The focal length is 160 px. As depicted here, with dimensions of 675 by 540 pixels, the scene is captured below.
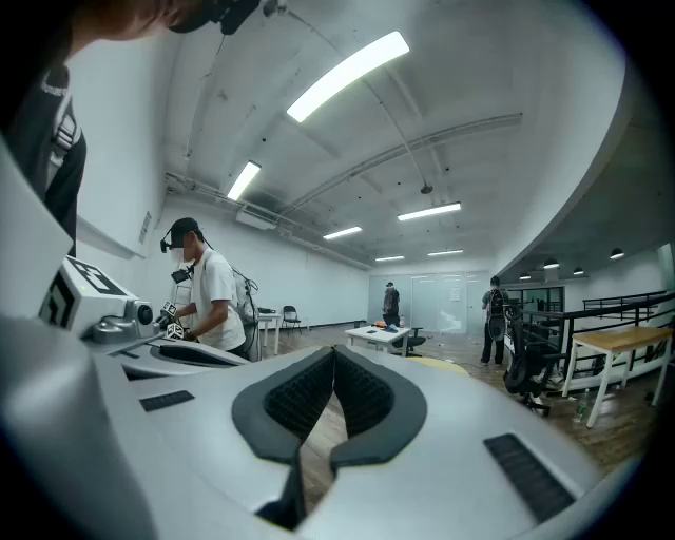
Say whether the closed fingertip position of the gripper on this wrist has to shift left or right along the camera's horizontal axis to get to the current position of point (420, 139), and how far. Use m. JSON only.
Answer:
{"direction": "right", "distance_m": 1.217}

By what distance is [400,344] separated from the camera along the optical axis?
2.865 meters

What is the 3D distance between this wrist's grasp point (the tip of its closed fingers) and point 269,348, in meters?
3.490

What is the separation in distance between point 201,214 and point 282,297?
10.214ft

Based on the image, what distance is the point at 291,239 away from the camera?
4.568 meters

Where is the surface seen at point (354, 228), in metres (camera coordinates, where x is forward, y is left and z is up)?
(3.689, -0.465, 0.934)

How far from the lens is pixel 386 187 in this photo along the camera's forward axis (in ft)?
10.806

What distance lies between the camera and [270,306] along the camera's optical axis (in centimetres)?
429.3

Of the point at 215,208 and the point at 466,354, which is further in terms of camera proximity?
the point at 215,208

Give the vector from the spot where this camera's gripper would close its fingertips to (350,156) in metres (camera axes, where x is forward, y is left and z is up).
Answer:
(2.253, -0.267, 1.922)

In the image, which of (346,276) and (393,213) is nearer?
(393,213)

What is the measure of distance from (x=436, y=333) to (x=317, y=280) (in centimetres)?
465.8

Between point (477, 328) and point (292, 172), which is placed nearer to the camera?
point (292, 172)

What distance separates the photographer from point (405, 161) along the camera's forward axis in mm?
2517

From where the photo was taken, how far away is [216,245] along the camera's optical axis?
3.368 m

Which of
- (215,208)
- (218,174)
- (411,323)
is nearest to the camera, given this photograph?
(218,174)

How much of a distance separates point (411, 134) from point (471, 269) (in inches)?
209.68

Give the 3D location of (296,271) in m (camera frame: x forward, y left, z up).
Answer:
(5.065, 1.237, -0.122)

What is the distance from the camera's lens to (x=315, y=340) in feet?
13.018

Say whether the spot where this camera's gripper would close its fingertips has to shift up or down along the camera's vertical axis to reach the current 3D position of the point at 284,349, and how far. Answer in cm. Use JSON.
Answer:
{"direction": "down", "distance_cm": 162.4}

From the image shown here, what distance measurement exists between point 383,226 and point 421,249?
2259 mm

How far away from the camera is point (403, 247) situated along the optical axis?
260.75 inches

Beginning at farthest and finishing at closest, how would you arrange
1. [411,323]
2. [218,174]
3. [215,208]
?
1. [411,323]
2. [215,208]
3. [218,174]

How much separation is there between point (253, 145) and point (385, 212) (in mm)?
3593

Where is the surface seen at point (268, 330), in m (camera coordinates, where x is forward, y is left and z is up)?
(4.205, 1.910, -1.801)

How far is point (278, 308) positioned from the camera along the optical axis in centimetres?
448.1

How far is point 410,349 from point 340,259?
450.5cm
